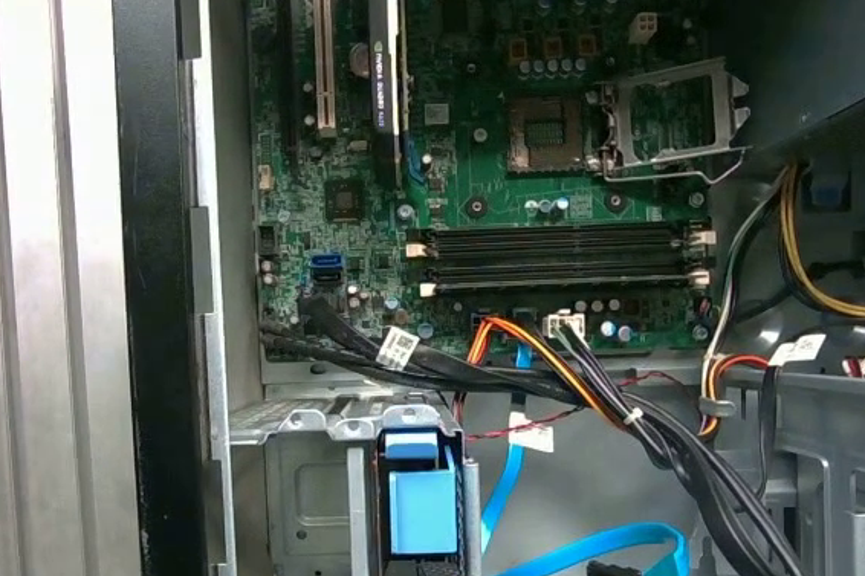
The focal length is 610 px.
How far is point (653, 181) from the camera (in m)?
0.325
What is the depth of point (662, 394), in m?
0.338
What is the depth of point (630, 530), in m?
0.227
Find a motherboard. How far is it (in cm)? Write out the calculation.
Pixel: (480, 148)
Edge pixels: (255, 168), (725, 168)
Span in the image = 725 - 255 = 470 px
Physical span: about 24.2 cm
Depth = focal length * physical span / span in the image = 610 * 24.2 / 470 = 31.4 cm
